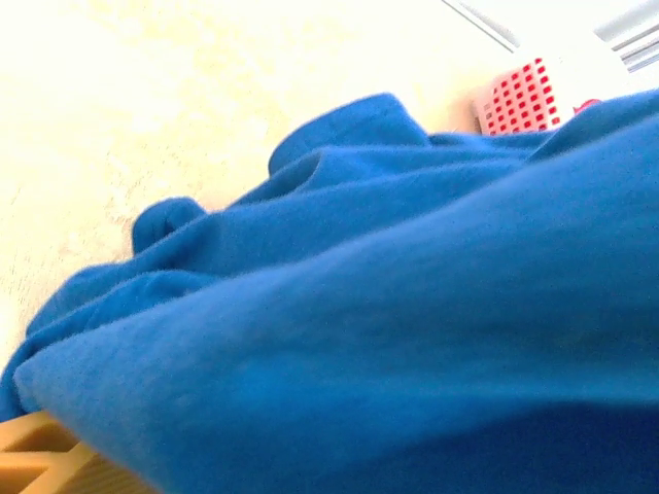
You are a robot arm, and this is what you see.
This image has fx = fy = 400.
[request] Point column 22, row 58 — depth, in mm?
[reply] 194mm
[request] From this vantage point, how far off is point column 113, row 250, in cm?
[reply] 20.0cm
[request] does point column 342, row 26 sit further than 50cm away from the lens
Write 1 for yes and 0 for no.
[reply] 0
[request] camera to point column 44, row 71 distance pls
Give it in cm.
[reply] 19.9cm
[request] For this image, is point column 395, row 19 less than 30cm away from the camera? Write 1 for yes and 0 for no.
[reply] 0
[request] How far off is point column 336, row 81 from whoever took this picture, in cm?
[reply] 33.1cm
